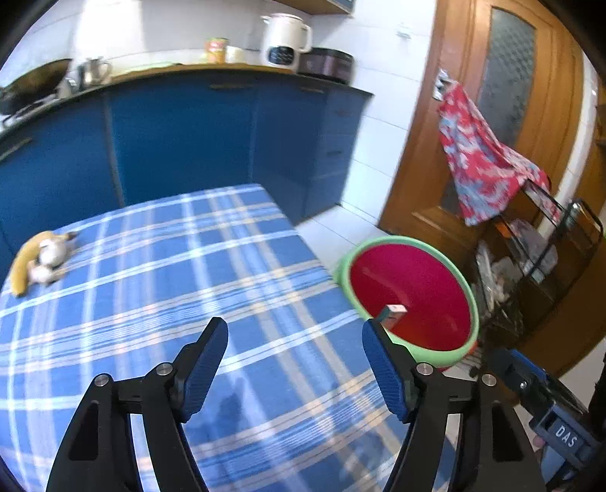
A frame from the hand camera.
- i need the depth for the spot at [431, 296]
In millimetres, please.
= 415
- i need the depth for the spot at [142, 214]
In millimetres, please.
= 328
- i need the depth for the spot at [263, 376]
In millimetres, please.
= 181
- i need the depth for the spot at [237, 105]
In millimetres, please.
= 631
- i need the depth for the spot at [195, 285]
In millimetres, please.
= 243
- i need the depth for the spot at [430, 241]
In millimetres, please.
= 1240
